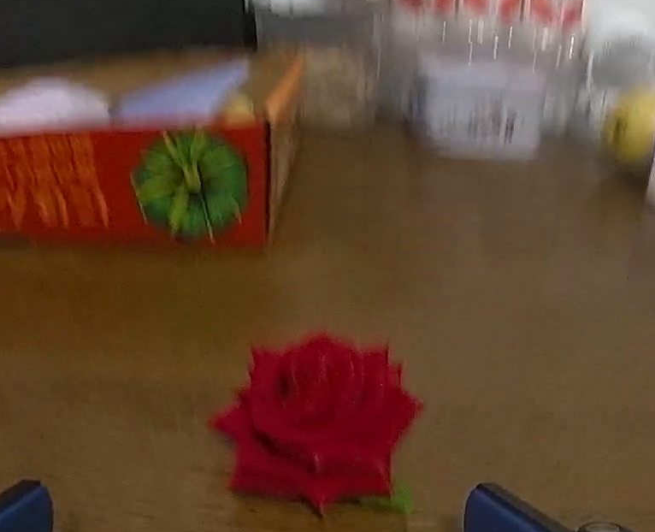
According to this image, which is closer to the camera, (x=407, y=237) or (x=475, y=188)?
(x=407, y=237)

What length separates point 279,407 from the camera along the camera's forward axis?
0.17m

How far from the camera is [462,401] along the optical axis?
0.729ft

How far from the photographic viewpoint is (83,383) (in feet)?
0.73

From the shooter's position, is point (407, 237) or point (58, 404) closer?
point (58, 404)

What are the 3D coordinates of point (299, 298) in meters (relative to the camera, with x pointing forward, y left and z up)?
(0.284, 0.012, -0.015)

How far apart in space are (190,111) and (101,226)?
0.278ft

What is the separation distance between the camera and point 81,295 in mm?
283

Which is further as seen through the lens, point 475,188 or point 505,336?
point 475,188

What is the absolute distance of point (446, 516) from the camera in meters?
0.17

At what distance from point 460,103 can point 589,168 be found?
11.8 centimetres

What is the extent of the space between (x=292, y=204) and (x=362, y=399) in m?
0.22

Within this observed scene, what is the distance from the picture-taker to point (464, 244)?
13.51 inches

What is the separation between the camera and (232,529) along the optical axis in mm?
167

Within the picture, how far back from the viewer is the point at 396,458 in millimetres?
195

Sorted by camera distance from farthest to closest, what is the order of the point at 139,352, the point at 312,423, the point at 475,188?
the point at 475,188 > the point at 139,352 > the point at 312,423

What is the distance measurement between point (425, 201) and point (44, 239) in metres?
0.23

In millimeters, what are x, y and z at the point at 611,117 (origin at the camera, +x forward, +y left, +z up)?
(474, -233, 125)

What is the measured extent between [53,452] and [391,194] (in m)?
0.27

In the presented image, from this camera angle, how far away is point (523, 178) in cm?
45.0

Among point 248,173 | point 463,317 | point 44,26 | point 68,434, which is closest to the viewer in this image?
point 68,434

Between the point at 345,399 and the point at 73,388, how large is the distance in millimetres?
112

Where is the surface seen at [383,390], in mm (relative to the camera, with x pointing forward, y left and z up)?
(177, -16, -35)
